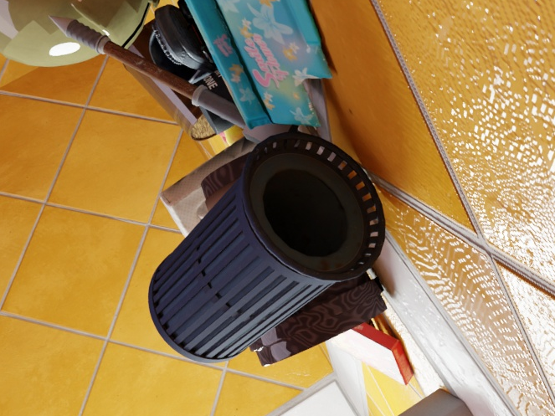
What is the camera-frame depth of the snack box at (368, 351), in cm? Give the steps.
Edge pixels: (339, 334), (413, 376)
Actual size across the line of sight ≈ 11.9 cm
Apparent size = sqrt((413 - 339)^2 + (376 - 334)^2) = 85 px
Focal length ≈ 770 px
Depth = focal length * actual size / apparent size = 770 * 11.9 / 85 = 107.8 cm
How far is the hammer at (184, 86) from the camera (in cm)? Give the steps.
Edge pixels: (50, 18), (281, 133)
Actual size across the line of sight ≈ 28.0 cm
Apparent size = sqrt((281 - 50)^2 + (133 - 18)^2) = 258 px
Depth = focal length * actual size / apparent size = 770 * 28.0 / 258 = 83.6 cm
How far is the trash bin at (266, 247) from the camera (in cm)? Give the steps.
Edge pixels: (148, 289), (380, 289)
Actual size across the line of sight ≈ 22.2 cm
Apparent size = 380 - 148 = 232 px
Depth = focal length * actual size / apparent size = 770 * 22.2 / 232 = 73.7 cm
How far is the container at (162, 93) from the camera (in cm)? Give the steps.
Edge pixels: (137, 35), (209, 138)
Actual size across the line of sight ≈ 19.4 cm
Apparent size = sqrt((209 - 137)^2 + (138 - 35)^2) = 126 px
Depth = focal length * actual size / apparent size = 770 * 19.4 / 126 = 118.6 cm
